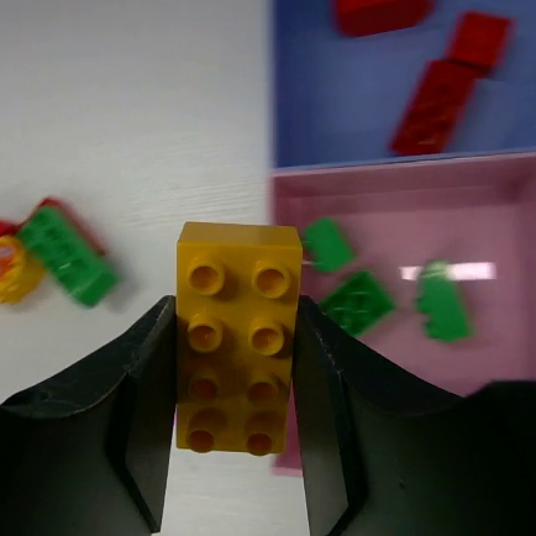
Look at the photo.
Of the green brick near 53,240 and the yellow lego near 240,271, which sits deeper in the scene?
Looks like the green brick.
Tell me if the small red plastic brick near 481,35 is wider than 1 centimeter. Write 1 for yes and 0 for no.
1
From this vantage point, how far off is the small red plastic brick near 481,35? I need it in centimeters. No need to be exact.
Around 30 centimeters.
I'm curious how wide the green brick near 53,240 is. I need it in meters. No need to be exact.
Best guess: 0.03 meters.
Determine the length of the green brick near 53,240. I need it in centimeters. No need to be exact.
Around 8 centimeters, longest side.
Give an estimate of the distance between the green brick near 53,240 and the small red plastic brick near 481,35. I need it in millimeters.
Just about 317 millimeters.
